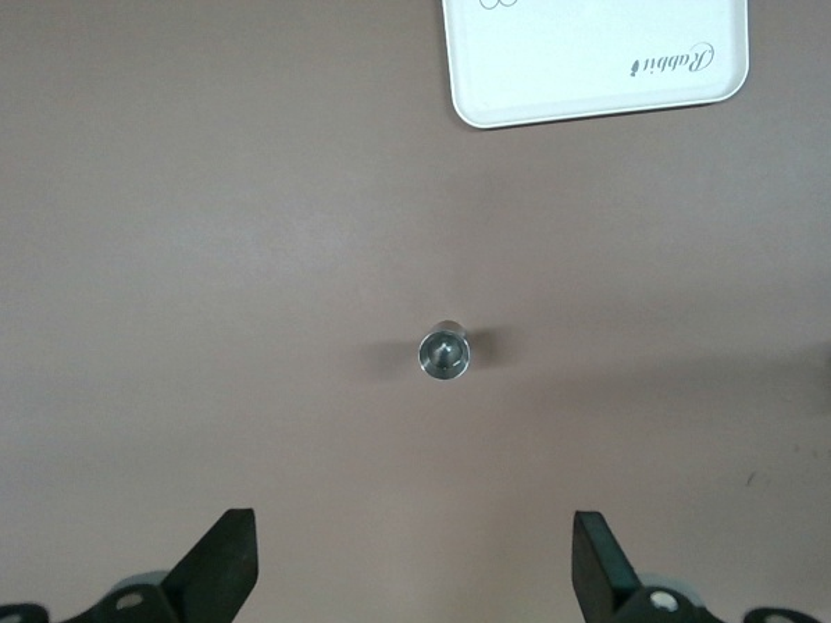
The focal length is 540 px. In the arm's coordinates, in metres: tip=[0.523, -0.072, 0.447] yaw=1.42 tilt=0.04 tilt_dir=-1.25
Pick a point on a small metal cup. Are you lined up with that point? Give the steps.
Small metal cup: at (442, 353)
Going straight down, the gripper lands at: (452, 367)
Offset right in the image ≈ -0.008 m
Offset up in the image ≈ 0.013 m
Image right, in the arm's axes = (cos(yaw), sin(yaw)) = (cos(1.42), sin(1.42)) = (0.150, 0.989)
Image up, in the arm's axes = (-sin(yaw), cos(yaw)) = (-0.989, 0.150)
Move = offset right × image right + offset up × image up = -0.008 × (0.150, 0.989) + 0.013 × (-0.989, 0.150) = (-0.014, -0.006) m
Target = tip + move = (0.523, -0.072) + (-0.014, -0.006) = (0.509, -0.078) m
Length of the move = √((-0.014)² + (-0.006)²) = 0.015 m
Lined up (within 0.02 m)? 0.015 < 0.02, so yes
